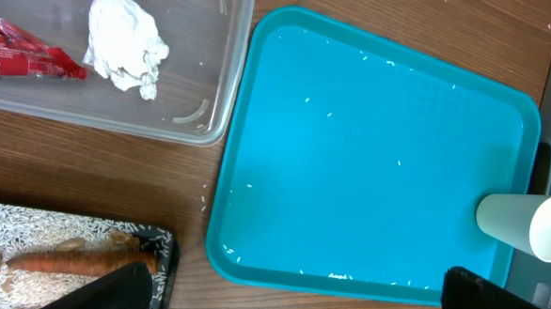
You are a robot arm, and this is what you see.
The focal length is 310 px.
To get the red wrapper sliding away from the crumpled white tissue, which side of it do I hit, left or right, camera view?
right

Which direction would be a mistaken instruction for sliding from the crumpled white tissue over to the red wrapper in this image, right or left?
right

